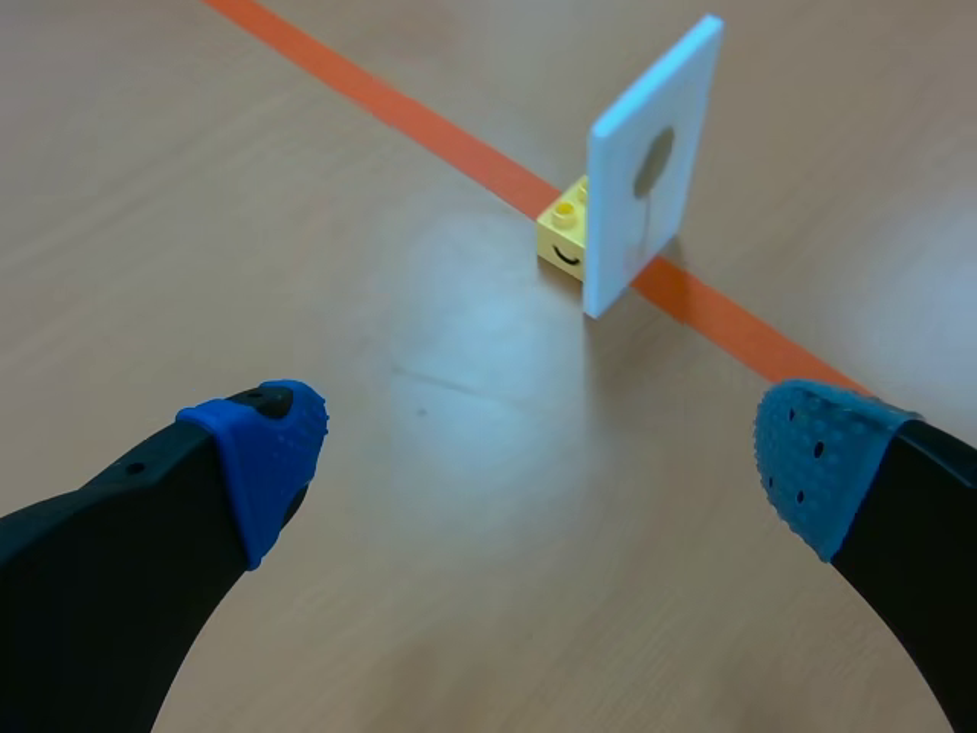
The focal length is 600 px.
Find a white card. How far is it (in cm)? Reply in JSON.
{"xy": [643, 144], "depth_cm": 16.3}
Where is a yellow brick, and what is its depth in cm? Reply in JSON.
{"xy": [561, 225], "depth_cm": 21.0}
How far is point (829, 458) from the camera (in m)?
0.092
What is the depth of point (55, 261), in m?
0.238
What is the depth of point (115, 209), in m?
0.250
